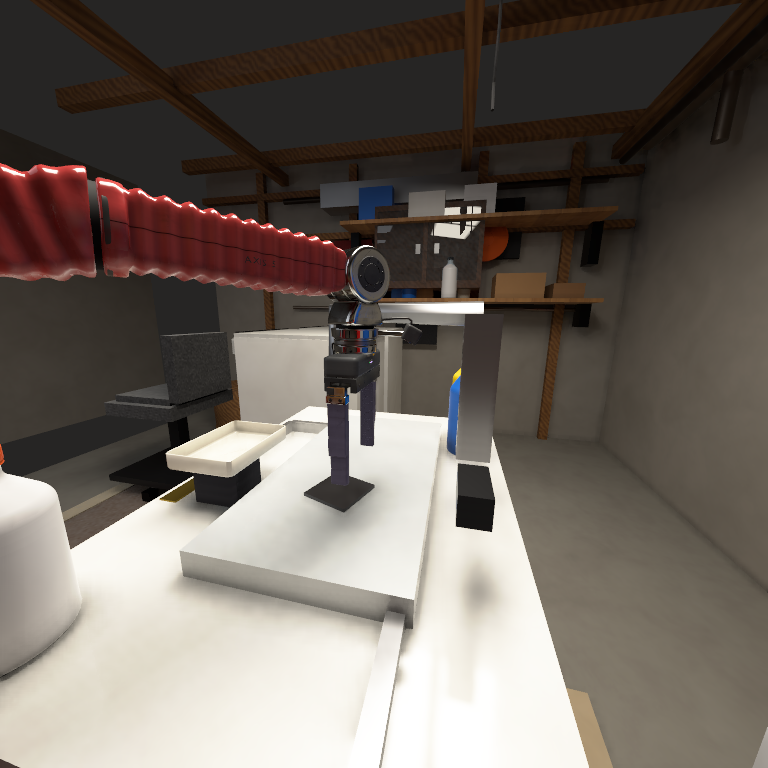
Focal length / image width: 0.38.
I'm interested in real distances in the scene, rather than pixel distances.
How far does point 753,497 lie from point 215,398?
117.76 inches

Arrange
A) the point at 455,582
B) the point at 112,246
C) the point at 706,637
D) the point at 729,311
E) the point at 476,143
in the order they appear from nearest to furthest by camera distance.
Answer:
the point at 112,246, the point at 455,582, the point at 706,637, the point at 729,311, the point at 476,143

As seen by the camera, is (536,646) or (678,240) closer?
(536,646)

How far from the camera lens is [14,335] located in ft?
9.36

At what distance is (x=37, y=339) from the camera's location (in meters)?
3.01

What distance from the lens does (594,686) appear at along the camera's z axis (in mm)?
1023

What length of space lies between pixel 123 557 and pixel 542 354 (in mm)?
3221

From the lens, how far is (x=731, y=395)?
1626 mm

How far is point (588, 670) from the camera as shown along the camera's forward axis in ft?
3.51

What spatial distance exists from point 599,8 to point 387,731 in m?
2.48

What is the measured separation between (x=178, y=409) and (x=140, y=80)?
1881mm

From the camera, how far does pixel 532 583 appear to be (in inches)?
16.37

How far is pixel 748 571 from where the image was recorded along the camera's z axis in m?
1.48

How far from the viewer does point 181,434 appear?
2.11m

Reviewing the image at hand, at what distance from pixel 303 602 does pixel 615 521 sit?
2157 mm

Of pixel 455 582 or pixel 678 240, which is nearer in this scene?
pixel 455 582

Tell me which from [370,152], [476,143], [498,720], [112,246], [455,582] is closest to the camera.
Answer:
[112,246]

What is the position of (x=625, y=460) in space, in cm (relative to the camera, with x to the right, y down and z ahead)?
(197.9, 62.7, 256.3)

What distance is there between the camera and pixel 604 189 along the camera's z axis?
263.0 cm

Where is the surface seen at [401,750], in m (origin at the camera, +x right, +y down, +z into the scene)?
(0.014, 0.298, 0.254)

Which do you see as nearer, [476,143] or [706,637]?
[706,637]

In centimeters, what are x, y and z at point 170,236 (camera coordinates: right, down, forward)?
(-18.7, -13.0, 27.5)

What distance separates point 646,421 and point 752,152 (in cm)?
163.0
